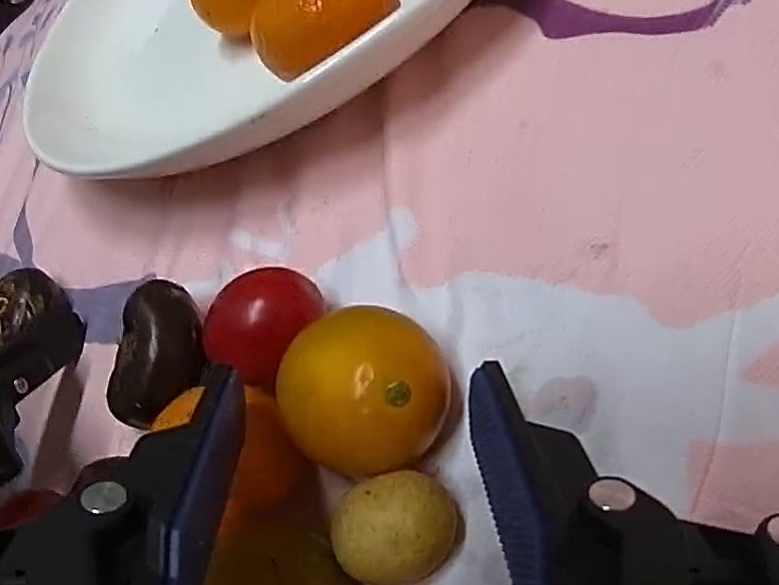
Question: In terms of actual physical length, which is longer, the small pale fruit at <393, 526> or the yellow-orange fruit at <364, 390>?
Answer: The yellow-orange fruit.

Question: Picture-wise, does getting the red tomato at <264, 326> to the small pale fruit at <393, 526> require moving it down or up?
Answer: Down.

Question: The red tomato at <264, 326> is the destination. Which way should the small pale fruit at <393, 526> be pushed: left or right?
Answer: Left.

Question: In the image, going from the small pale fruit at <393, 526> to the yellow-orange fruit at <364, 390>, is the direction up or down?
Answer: Up.

